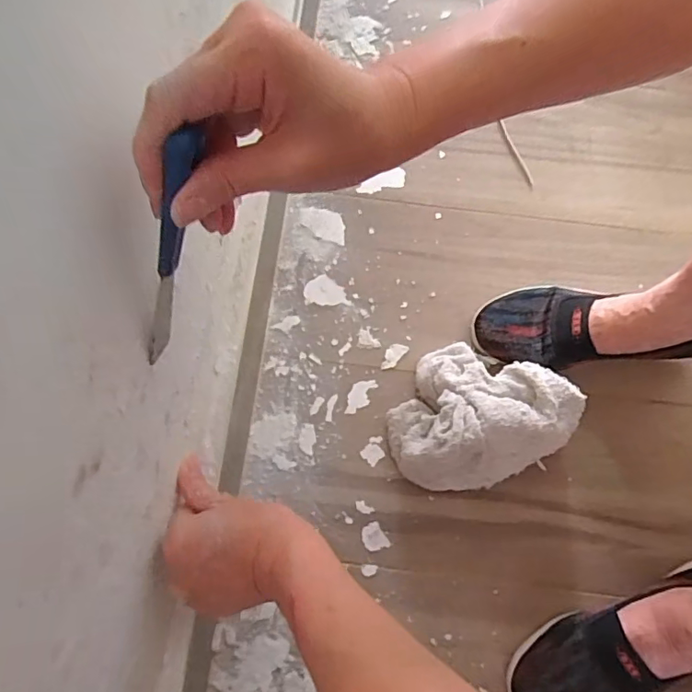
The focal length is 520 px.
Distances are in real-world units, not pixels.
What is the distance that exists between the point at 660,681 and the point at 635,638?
0.158 ft

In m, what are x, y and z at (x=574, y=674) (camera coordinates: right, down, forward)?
(0.203, 0.292, 0.459)

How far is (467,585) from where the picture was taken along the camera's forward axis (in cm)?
51.3

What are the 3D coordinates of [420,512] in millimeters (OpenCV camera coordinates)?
(76, 169, 528)

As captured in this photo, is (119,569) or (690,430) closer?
(119,569)

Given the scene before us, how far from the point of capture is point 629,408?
1.848ft

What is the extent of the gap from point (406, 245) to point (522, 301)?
14.4 cm

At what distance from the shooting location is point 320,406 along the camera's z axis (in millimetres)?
550

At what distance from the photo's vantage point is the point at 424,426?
51.7 cm

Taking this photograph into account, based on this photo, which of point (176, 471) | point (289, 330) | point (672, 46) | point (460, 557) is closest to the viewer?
point (672, 46)

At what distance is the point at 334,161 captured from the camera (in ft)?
0.758

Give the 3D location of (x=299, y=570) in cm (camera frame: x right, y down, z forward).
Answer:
(-2.7, 13.0, 30.0)

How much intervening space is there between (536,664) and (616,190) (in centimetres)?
52.2

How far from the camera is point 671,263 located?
59.2cm

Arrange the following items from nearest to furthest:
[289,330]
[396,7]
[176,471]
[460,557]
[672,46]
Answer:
[672,46] → [176,471] → [460,557] → [289,330] → [396,7]

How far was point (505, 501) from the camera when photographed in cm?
53.3

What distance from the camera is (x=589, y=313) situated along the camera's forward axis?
51.0 cm

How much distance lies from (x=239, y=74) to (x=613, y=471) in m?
0.526

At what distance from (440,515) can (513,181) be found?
0.392 meters

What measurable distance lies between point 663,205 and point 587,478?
34.0 centimetres

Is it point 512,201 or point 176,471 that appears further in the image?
point 512,201

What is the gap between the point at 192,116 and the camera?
20.7 cm

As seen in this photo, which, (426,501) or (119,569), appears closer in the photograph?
(119,569)
